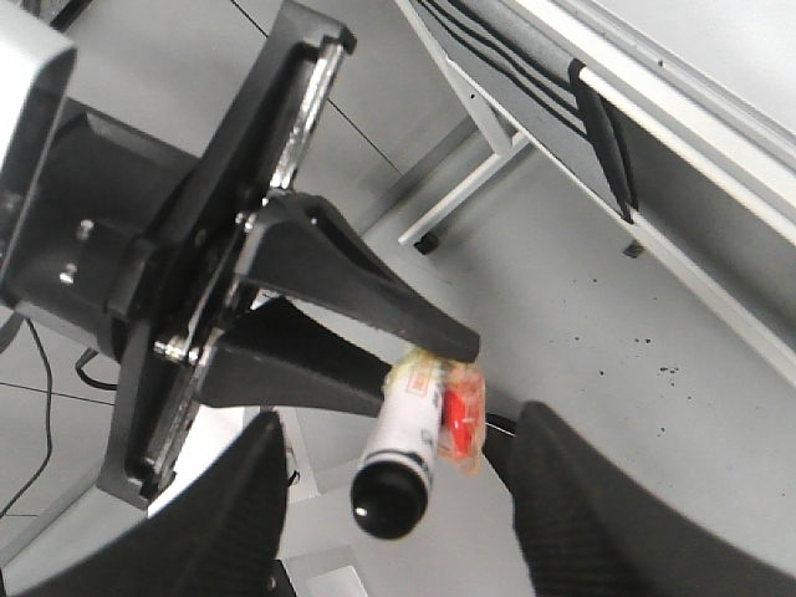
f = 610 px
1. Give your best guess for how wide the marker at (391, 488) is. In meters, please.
0.014
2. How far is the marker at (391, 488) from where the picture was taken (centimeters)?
11.3
